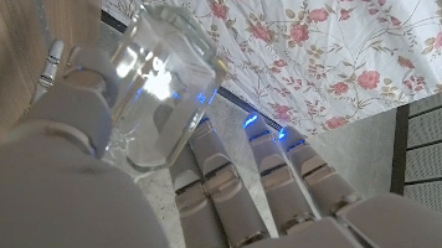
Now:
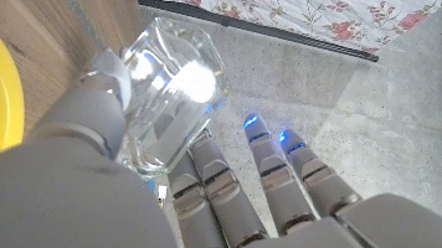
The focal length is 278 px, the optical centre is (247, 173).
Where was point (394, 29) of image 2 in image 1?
[321, 125]
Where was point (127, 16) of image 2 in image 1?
[85, 24]
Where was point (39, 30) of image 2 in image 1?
out of view
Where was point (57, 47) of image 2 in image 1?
out of view
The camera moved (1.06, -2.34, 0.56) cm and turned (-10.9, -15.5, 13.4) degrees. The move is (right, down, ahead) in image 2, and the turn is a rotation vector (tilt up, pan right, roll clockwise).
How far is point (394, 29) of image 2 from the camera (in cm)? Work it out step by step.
Same point in image 1: (321, 125)
Lens distortion: small, but non-square pixels can throw off triangulation
Depth by eye: about 85.5 cm
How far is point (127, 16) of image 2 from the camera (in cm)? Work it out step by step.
Same point in image 1: (85, 24)
Lens distortion: small, but non-square pixels can throw off triangulation
Depth by eye: about 70.3 cm
